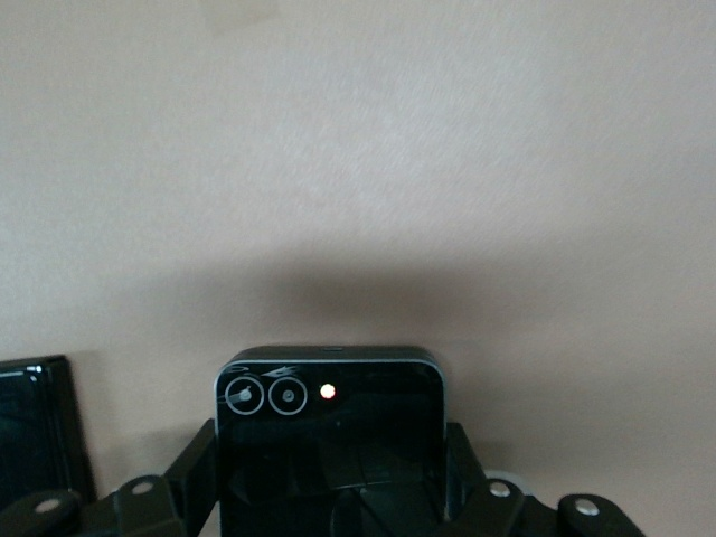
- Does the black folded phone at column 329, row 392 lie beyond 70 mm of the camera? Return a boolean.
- true
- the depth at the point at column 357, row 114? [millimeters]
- ~141 mm
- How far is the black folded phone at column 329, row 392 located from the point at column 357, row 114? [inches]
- ~3.5 in
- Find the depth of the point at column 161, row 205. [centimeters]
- ~14.6 cm
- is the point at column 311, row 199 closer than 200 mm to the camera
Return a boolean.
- true
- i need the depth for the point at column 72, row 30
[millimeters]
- ~140 mm
